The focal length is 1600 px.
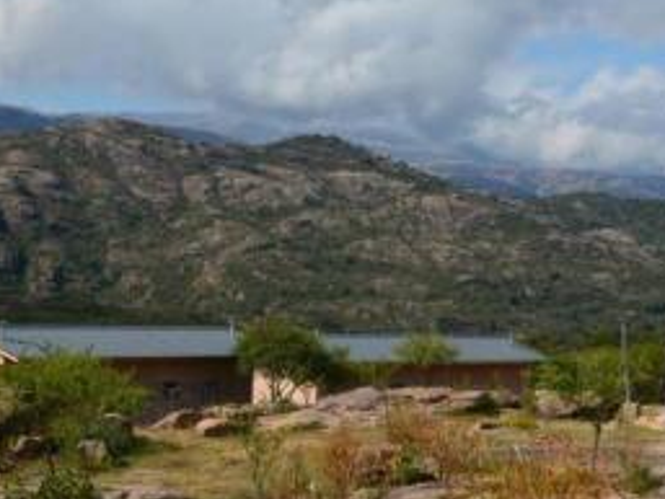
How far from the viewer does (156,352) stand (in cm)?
5668

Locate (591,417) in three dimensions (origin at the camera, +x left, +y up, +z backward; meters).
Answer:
(-6.08, -3.95, -37.42)

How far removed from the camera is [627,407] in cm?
3941

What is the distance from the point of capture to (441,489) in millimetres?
15989

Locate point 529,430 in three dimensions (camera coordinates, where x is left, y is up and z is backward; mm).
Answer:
(-3663, -3373, -29683)

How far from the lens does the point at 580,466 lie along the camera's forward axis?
1165cm

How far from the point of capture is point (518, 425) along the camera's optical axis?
3169 centimetres

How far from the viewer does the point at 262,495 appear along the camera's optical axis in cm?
1827

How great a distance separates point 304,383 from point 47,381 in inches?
773

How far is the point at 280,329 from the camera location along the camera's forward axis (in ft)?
178

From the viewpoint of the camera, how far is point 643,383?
5191 centimetres

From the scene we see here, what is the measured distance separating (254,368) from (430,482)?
1454 inches

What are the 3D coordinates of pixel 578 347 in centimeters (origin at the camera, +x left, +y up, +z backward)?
(-1090, -436, -7083)

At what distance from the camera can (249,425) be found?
35.3m

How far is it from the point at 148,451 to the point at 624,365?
692 inches

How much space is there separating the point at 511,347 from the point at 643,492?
48.0 meters

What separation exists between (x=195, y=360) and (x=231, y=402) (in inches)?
81.7

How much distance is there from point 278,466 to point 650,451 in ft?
22.9
